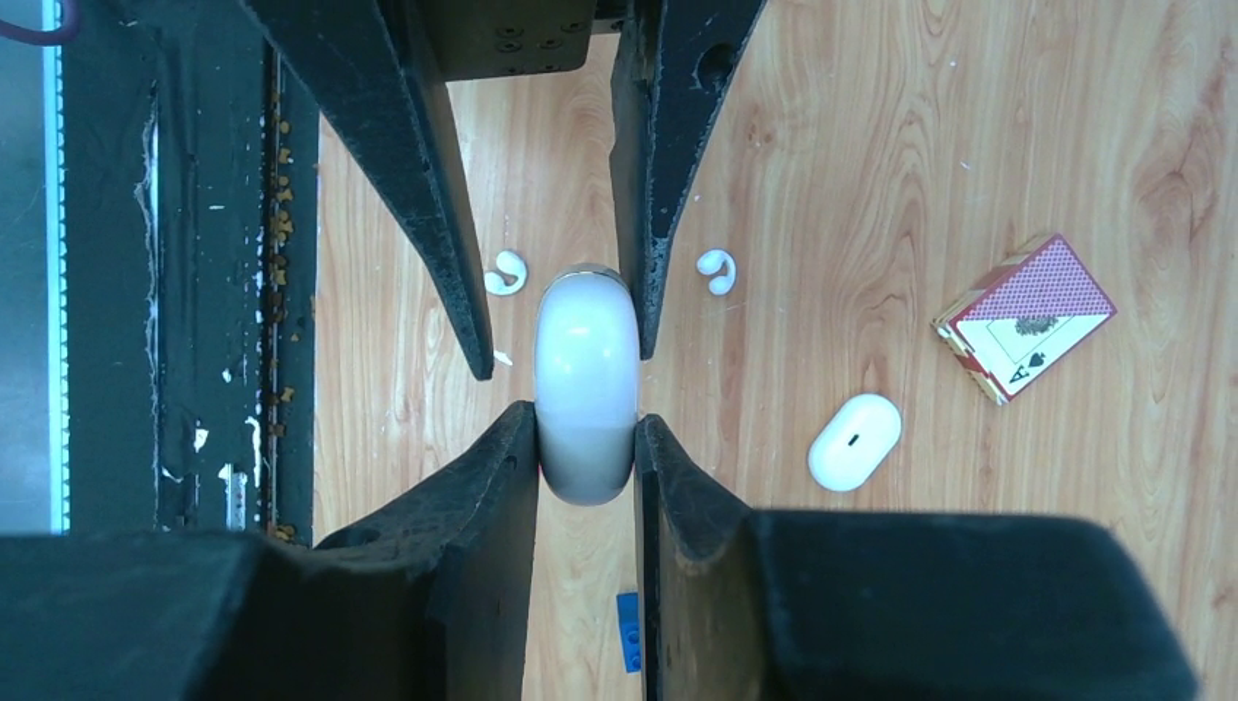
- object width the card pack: 2.6 inches
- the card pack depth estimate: 15.2 inches
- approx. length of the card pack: 3.7 inches
